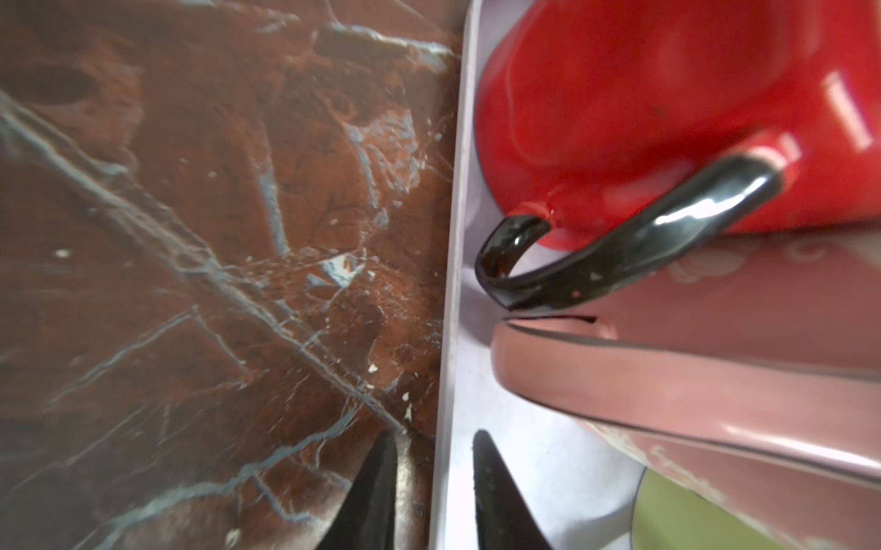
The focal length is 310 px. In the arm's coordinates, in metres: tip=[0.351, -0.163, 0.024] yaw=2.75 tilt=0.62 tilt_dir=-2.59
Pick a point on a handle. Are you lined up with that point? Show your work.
Handle: at (741, 180)
Spot straight below the gripper: (417, 427)
Error right in the picture ≈ 0.033 m
Error up in the picture ≈ 0.066 m
Picture right, in the arm's axes = (cos(yaw), sin(yaw)) = (cos(2.75), sin(2.75)) = (-0.924, 0.382)
Picture up, in the arm's axes = (-sin(yaw), cos(yaw)) = (-0.382, -0.924)
Move = error right × picture right + error up × picture up = 0.033 × (-0.924, 0.382) + 0.066 × (-0.382, -0.924) = (-0.056, -0.048) m
New position = tip + move = (0.351, -0.163) + (-0.056, -0.048) = (0.295, -0.211) m
Distance to move = √((-0.056)² + (-0.048)²) = 0.074 m
Lined up (within 0.02 m)? 0.074 ≥ 0.02, so no
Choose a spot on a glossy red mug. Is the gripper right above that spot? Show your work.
Glossy red mug: at (677, 121)
Spot straight below the gripper: (417, 427)
Error right in the picture ≈ 0.030 m
Error up in the picture ≈ 0.079 m
Picture right, in the arm's axes = (cos(yaw), sin(yaw)) = (cos(2.75), sin(2.75)) = (-0.924, 0.382)
Picture up, in the arm's axes = (-sin(yaw), cos(yaw)) = (-0.382, -0.924)
Move = error right × picture right + error up × picture up = 0.030 × (-0.924, 0.382) + 0.079 × (-0.382, -0.924) = (-0.058, -0.062) m
New position = tip + move = (0.351, -0.163) + (-0.058, -0.062) = (0.293, -0.225) m
Distance to move = √((-0.058)² + (-0.062)²) = 0.085 m
Lined up (within 0.02 m)? 0.085 ≥ 0.02, so no
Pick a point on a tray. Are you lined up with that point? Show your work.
Tray: at (576, 480)
Spot straight below the gripper: (417, 427)
Error right in the picture ≈ 0.073 m
Error up in the picture ≈ -0.034 m
Picture right, in the arm's axes = (cos(yaw), sin(yaw)) = (cos(2.75), sin(2.75)) = (-0.924, 0.382)
Picture up, in the arm's axes = (-sin(yaw), cos(yaw)) = (-0.382, -0.924)
Move = error right × picture right + error up × picture up = 0.073 × (-0.924, 0.382) + (-0.034) × (-0.382, -0.924) = (-0.054, 0.059) m
New position = tip + move = (0.351, -0.163) + (-0.054, 0.059) = (0.297, -0.104) m
Distance to move = √((-0.054)² + 0.059²) = 0.080 m
Lined up (within 0.02 m)? 0.080 ≥ 0.02, so no
